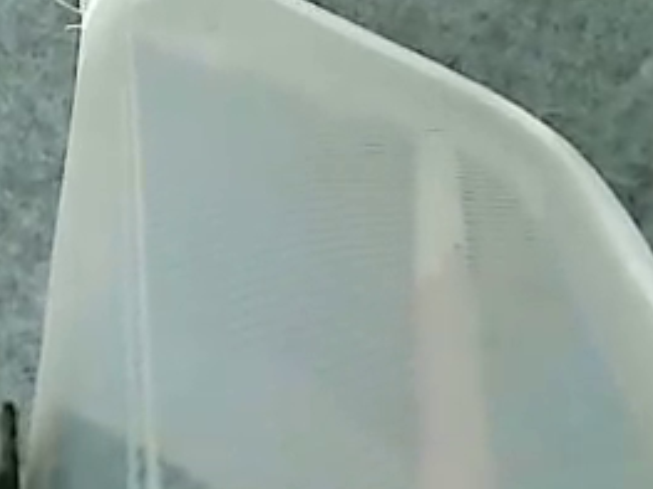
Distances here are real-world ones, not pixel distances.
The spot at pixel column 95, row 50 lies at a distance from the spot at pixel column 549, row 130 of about 11 cm.
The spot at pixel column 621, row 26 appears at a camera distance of 30 cm.
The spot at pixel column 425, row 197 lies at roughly 27 cm from the camera.
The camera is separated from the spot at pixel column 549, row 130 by 28 cm.
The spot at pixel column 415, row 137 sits 27 cm from the camera.
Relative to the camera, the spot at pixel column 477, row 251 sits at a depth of 27 cm.
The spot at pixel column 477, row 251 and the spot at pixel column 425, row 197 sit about 2 cm from each other.
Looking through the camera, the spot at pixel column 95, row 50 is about 25 cm away.
